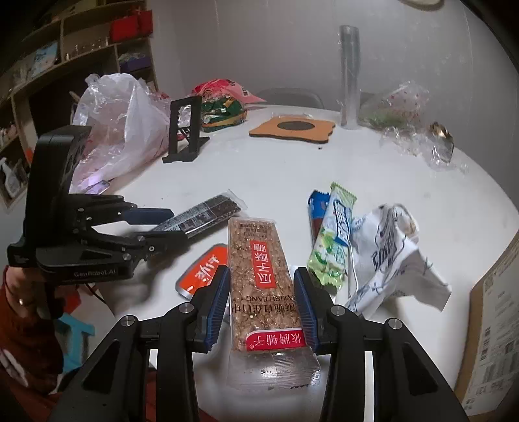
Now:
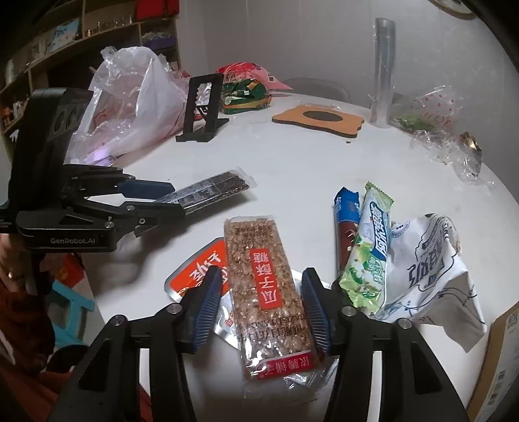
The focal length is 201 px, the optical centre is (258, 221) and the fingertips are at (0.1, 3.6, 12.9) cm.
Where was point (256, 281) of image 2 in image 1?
[254, 264]
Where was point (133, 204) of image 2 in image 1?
[143, 235]
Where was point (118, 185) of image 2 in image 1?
[121, 213]
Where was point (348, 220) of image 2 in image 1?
[320, 217]
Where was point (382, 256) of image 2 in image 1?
[343, 243]
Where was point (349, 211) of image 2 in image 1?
[320, 210]
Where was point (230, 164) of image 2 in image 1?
[219, 186]
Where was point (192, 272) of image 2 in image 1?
[197, 273]
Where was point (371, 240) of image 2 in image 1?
[334, 230]
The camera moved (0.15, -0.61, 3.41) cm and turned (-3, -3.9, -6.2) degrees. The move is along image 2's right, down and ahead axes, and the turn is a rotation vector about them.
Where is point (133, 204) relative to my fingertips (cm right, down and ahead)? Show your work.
Same point in image 1: (143, 235)
Lens distortion: too large to triangulate
Depth ≈ 13.0 cm
Right of the camera ≈ -9.4 cm
Down from the camera ≈ -1.2 cm
Offset = (right, down, depth) - fingertips = (-9.4, -1.2, 13.0) - (0.1, 3.6, 12.9) = (-9.5, -4.8, 0.1) cm
Between the fingers? no
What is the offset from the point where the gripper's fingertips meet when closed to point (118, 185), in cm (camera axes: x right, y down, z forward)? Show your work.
Same point in image 1: (121, 213)
Lens distortion: too large to triangulate
Depth ≈ 15.6 cm
Right of the camera ≈ -13.4 cm
Down from the camera ≈ -3.4 cm
Offset = (right, down, depth) - fingertips = (-13.4, -3.4, 15.6) - (0.1, 3.6, 12.9) = (-13.5, -7.0, 2.7) cm
Between the fingers? no
